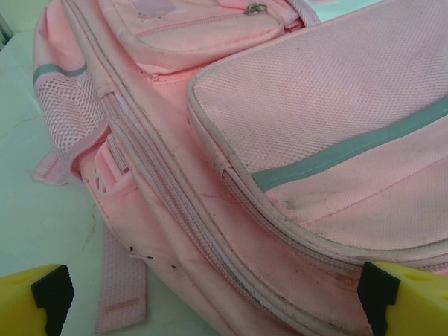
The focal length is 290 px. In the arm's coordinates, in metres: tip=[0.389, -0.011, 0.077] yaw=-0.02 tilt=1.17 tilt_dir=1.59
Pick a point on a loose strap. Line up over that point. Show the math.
Loose strap: at (121, 289)
Going straight down, the gripper lands at: (225, 318)
Error right in the image ≈ -0.056 m
Error up in the image ≈ 0.020 m
Image right, in the arm's axes = (cos(yaw), sin(yaw)) = (cos(-0.02), sin(-0.02)) = (1.000, -0.020)
Image up, in the arm's axes = (-sin(yaw), cos(yaw)) = (0.020, 1.000)
Move = error right · image right + error up · image up = -0.056 · (1.000, -0.020) + 0.020 · (0.020, 1.000) = (-0.056, 0.021) m
New position = tip + move = (0.389, -0.011) + (-0.056, 0.021) = (0.333, 0.010) m
Distance to move = √((-0.056)² + 0.021²) = 0.060 m
Lined up before the move (within 0.02 m)? 0.060 ≥ 0.02, so no
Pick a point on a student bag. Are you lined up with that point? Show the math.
Student bag: at (284, 125)
Going straight down, the gripper lands at: (225, 318)
Error right in the image ≈ 0.033 m
Error up in the image ≈ 0.072 m
Image right, in the arm's axes = (cos(yaw), sin(yaw)) = (cos(-0.02), sin(-0.02)) = (1.000, -0.020)
Image up, in the arm's axes = (-sin(yaw), cos(yaw)) = (0.020, 1.000)
Move = error right · image right + error up · image up = 0.033 · (1.000, -0.020) + 0.072 · (0.020, 1.000) = (0.034, 0.071) m
New position = tip + move = (0.389, -0.011) + (0.034, 0.071) = (0.423, 0.060) m
Distance to move = √(0.034² + 0.071²) = 0.079 m
Lined up (within 0.02 m)? 0.079 ≥ 0.02, so no
